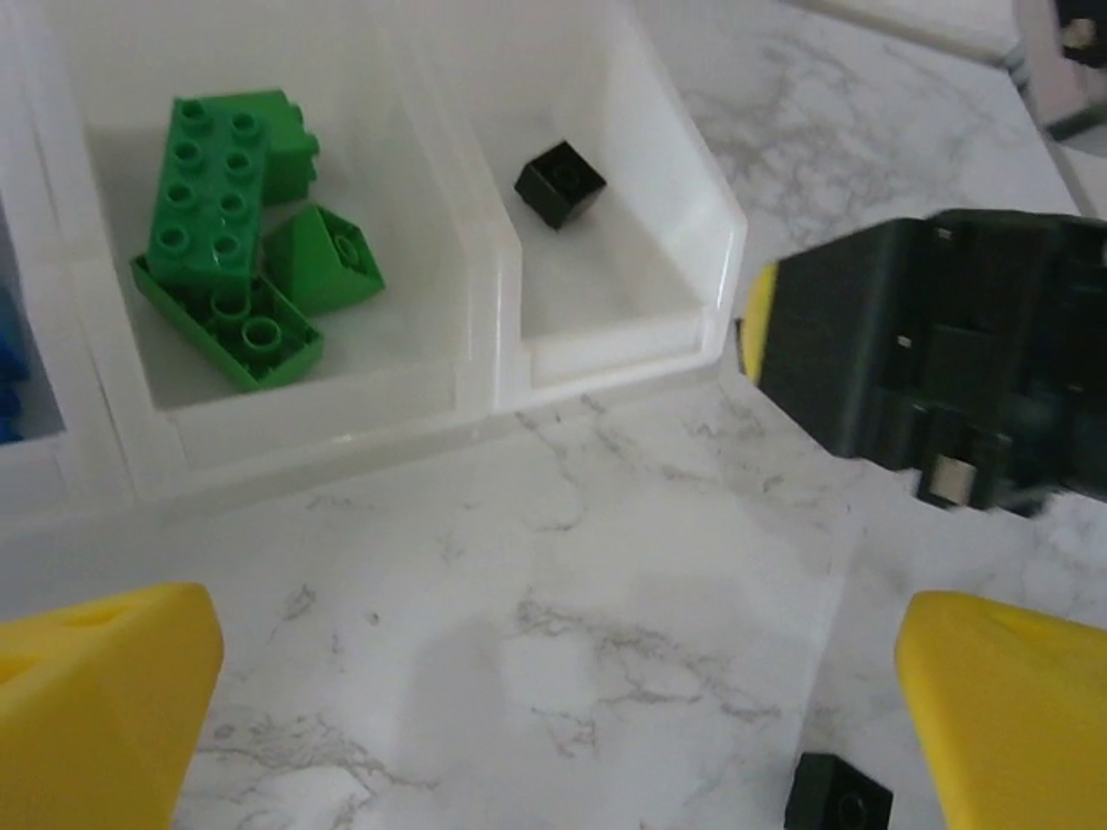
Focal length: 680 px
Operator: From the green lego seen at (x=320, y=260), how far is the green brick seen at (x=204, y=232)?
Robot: 43 mm
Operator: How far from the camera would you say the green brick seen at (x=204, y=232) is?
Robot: 227 mm
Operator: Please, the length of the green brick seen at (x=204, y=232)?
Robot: 64 mm
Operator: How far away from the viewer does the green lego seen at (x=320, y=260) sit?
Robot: 258 mm
